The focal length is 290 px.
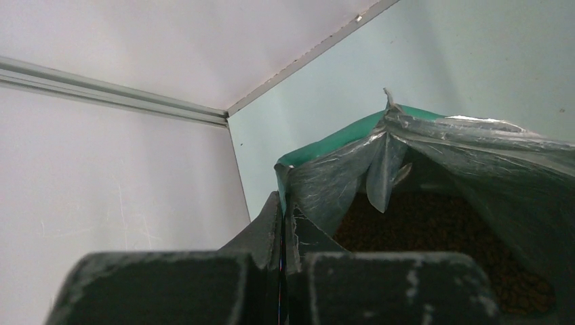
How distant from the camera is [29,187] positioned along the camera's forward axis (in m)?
0.389

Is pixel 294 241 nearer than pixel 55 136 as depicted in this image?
Yes

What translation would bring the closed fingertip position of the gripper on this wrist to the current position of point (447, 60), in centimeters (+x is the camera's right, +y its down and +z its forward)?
(22.4, -16.2, 25.6)

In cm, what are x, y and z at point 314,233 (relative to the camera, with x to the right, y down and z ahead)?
(0.8, 2.2, 9.1)

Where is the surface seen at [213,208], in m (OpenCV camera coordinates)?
(-0.159, 0.095, 0.609)

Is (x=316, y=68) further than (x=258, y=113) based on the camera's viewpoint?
No

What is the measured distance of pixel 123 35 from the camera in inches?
16.45

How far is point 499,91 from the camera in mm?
367

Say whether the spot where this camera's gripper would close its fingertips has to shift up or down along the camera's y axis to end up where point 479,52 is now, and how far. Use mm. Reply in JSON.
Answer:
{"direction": "up", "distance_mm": 165}

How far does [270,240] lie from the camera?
85 millimetres

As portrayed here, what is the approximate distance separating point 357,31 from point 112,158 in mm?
466

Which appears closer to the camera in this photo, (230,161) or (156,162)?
(156,162)

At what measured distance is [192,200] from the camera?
577 mm

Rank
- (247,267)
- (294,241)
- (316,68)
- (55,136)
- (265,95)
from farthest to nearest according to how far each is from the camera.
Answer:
(265,95) > (316,68) > (55,136) > (294,241) > (247,267)

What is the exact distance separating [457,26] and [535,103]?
0.145 meters

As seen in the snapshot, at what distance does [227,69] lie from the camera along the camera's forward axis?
1.818 feet

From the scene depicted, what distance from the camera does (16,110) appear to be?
0.409 meters

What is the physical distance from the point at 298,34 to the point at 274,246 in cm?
49.4

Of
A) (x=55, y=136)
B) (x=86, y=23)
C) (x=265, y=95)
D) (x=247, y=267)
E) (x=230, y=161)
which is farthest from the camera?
(x=230, y=161)

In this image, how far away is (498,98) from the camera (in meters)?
0.368

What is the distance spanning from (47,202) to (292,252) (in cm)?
46.5

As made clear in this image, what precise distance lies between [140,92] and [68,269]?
0.319 m

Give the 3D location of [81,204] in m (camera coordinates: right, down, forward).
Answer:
(-0.309, 0.061, 0.428)

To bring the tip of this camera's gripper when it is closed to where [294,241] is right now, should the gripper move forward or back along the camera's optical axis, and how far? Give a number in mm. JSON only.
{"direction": "back", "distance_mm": 66}

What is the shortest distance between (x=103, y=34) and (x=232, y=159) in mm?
341

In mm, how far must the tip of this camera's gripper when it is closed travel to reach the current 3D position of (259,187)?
465

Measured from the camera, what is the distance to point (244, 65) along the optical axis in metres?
0.555
